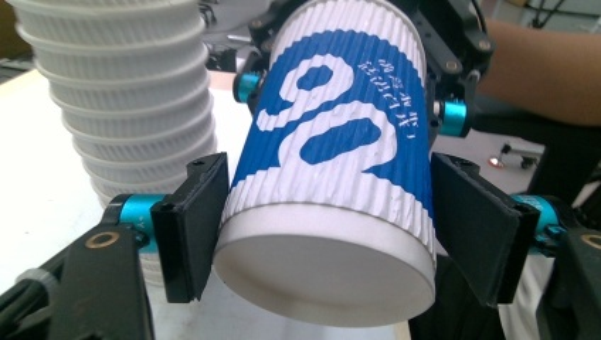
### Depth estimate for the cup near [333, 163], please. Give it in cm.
7.8 centimeters

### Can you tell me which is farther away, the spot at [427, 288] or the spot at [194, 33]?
the spot at [194, 33]

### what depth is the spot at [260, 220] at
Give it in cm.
7.5 centimeters

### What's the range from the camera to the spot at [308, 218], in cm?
7.0 centimeters

